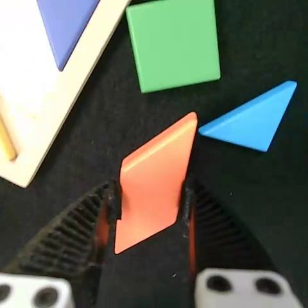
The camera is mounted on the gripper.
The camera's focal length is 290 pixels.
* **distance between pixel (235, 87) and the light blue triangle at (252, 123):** 1.8 cm
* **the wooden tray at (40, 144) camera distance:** 13.8 cm
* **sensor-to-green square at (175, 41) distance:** 12.1 cm
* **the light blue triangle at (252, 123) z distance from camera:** 13.6 cm
